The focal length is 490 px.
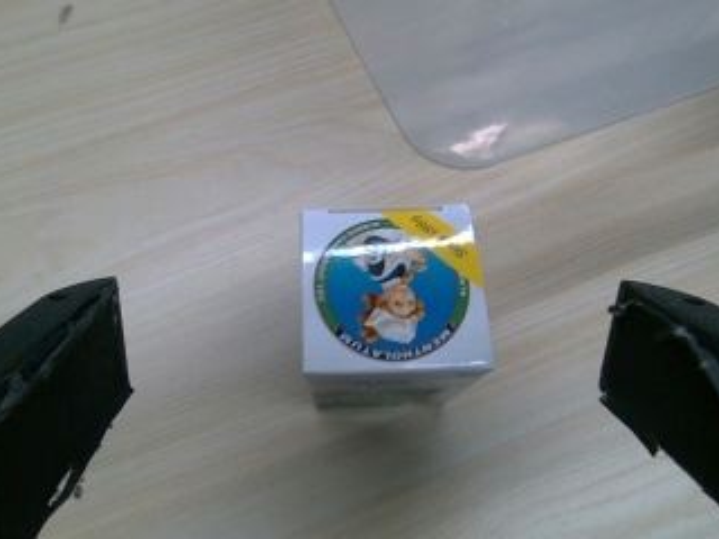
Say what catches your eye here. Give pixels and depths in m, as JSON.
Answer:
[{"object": "small white box", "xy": [394, 302], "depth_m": 0.121}]

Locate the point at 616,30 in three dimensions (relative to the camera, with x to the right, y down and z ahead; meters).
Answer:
(0.125, -0.117, 0.247)

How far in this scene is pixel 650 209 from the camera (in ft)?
0.68

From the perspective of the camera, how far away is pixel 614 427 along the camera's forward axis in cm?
17.4

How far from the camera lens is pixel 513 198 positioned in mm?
209

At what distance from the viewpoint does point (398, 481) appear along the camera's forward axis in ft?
0.54

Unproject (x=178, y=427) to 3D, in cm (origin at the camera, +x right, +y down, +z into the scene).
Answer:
(-6.5, 5.7, 17.0)

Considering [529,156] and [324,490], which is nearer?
[324,490]

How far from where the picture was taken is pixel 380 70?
0.770ft

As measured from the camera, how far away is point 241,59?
23.8cm

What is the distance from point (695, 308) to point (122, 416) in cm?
17.2

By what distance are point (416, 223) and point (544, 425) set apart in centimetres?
9.3

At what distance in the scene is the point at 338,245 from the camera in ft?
0.41

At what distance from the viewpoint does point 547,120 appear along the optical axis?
0.737 feet

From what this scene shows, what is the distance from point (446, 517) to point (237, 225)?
13.4 cm

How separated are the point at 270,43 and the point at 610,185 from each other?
0.17 meters

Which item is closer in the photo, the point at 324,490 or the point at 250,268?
the point at 324,490

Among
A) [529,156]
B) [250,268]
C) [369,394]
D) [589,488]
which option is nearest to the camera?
[369,394]
